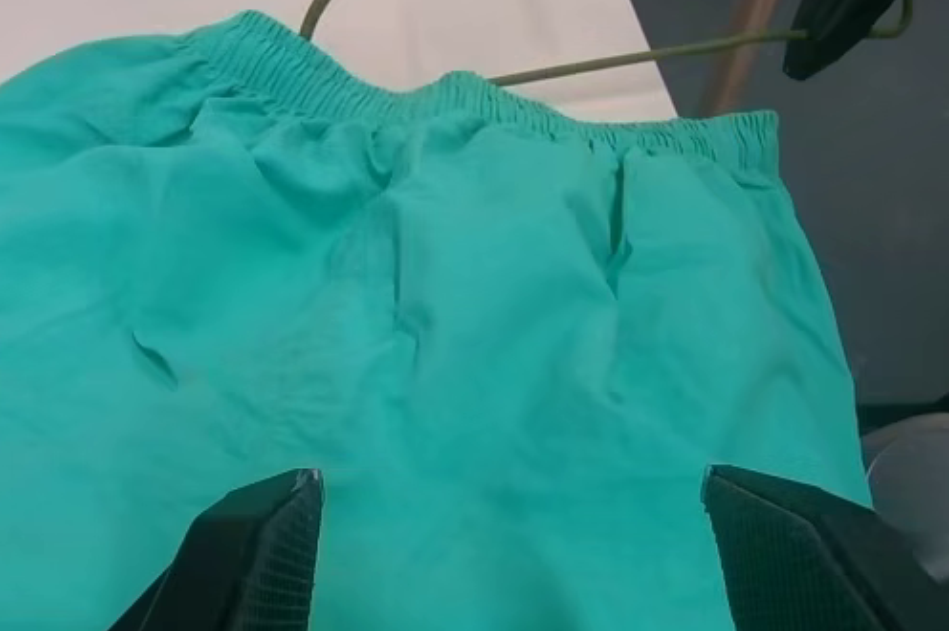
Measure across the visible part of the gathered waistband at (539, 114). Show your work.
Real size: about 21.9 cm
Opposite edges: (192, 47), (775, 160)
Size in the image = sqrt((775 - 192)^2 + (160 - 47)^2) = 594 px
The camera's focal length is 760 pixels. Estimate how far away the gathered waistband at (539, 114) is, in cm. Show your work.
Distance from the camera = focal length * real size / size in the image = 760 * 21.9 / 594 = 28.0 cm
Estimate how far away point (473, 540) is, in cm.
16.7
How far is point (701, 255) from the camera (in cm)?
22.7
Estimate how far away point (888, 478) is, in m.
0.372
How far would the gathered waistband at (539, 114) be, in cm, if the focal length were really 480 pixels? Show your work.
Distance from the camera = focal length * real size / size in the image = 480 * 21.9 / 594 = 17.7 cm
